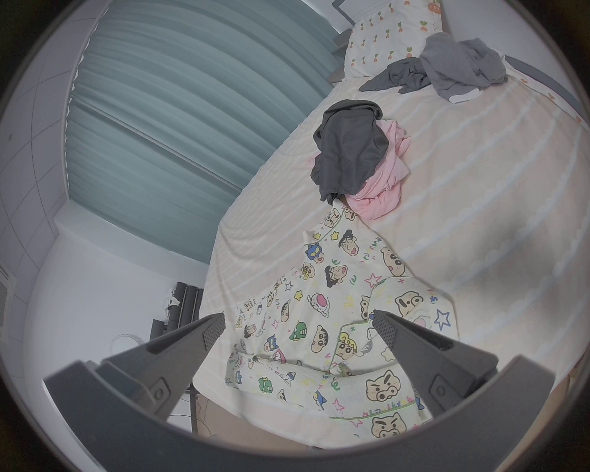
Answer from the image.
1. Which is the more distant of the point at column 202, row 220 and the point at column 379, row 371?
The point at column 202, row 220
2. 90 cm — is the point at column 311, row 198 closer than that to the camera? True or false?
True
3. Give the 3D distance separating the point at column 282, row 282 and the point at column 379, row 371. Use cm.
30.2 cm
